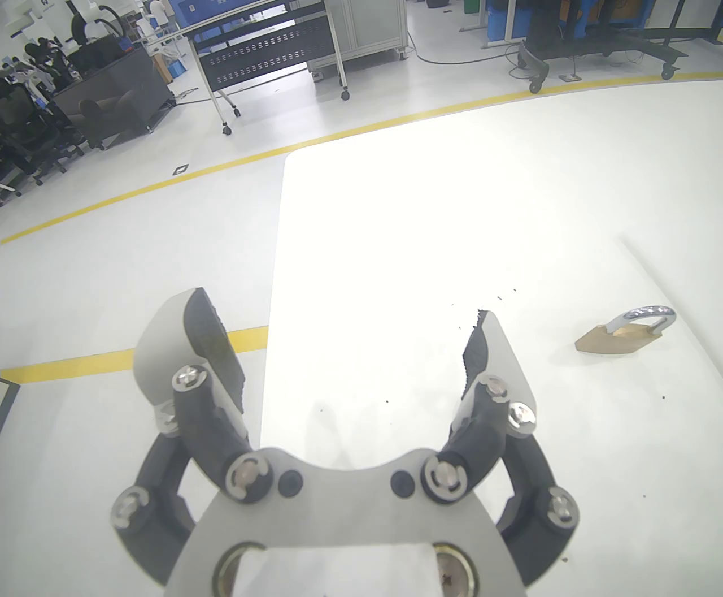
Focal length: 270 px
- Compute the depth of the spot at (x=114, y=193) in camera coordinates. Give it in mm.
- Estimated at 2283mm.
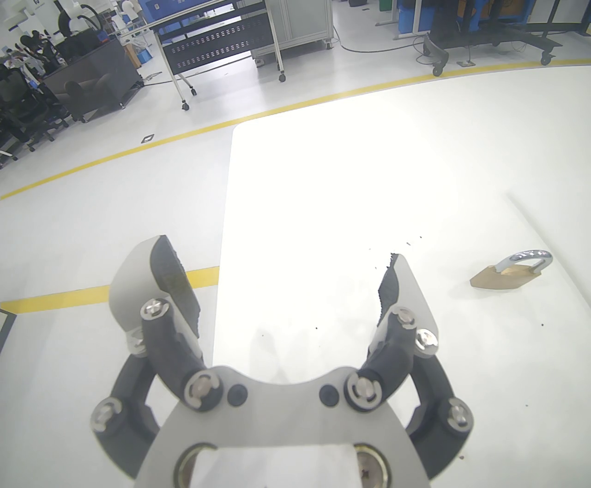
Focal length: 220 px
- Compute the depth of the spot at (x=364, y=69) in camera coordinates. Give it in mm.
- Estimated at 2043mm.
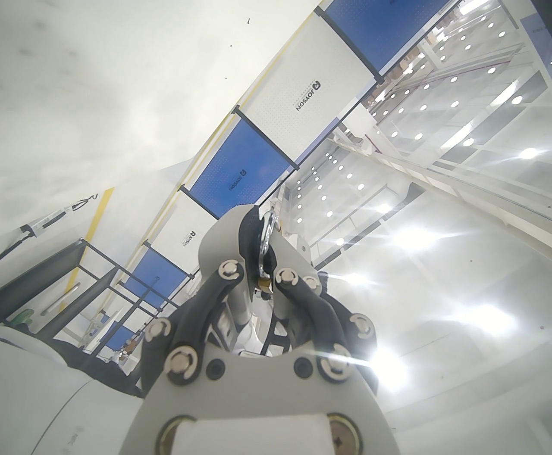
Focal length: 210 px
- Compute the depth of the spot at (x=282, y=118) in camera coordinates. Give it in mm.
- Estimated at 2838mm.
